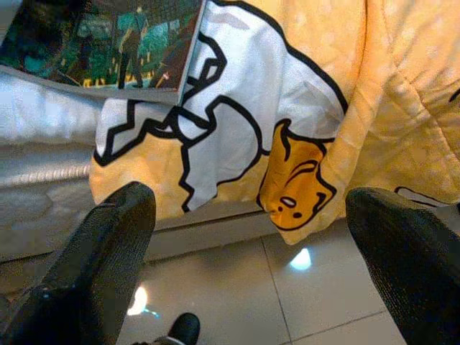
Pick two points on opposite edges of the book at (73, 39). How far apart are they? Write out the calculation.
Actual size ≈ 14.0 cm
Edge pixels: (6, 32), (192, 52)
Size in the image = sqrt((192 - 6)^2 + (52 - 32)^2) = 187 px
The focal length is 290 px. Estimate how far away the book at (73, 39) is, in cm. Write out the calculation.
Distance = focal length * actual size / size in the image = 290 * 14.0 / 187 = 21.7 cm
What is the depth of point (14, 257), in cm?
40.2
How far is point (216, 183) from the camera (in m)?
0.290
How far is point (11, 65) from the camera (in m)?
0.214
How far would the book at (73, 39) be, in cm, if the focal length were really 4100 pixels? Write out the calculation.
Distance = focal length * actual size / size in the image = 4100 * 14.0 / 187 = 307.0 cm
